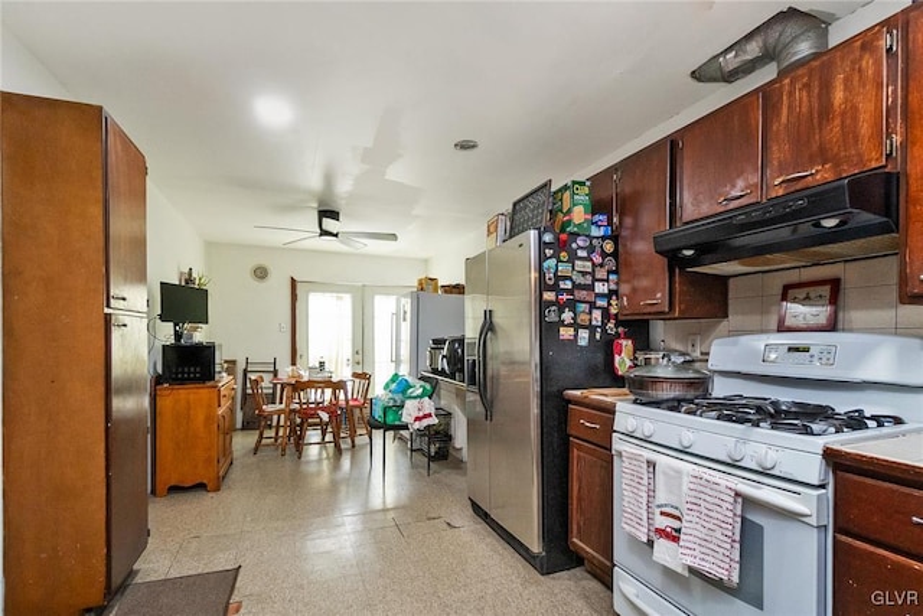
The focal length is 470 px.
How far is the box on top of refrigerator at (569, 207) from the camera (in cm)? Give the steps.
Edges: (572, 180), (572, 233)
Real span ≈ 30.1 cm
Apparent span = 233 - 180 = 53 px
Distance from the camera = focal length * real span / apparent span = 470 * 30.1 / 53 = 266.9 cm
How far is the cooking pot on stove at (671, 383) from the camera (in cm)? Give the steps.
Edges: (624, 382), (709, 378)
Real span ≈ 38.1 cm
Apparent span = sqrt((709 - 624)^2 + (382 - 378)^2) = 85 px
Distance from the camera = focal length * real span / apparent span = 470 * 38.1 / 85 = 210.7 cm
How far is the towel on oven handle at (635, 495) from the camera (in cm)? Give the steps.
Edges: (637, 451), (637, 539)
Real span ≈ 34.8 cm
Apparent span = 539 - 451 = 88 px
Distance from the camera = focal length * real span / apparent span = 470 * 34.8 / 88 = 185.9 cm
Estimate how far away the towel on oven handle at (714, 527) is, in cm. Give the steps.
Edges: (712, 472), (708, 578)
Real span ≈ 34.3 cm
Apparent span = sqrt((712 - 708)^2 + (578 - 472)^2) = 106 px
Distance from the camera = focal length * real span / apparent span = 470 * 34.3 / 106 = 152.1 cm
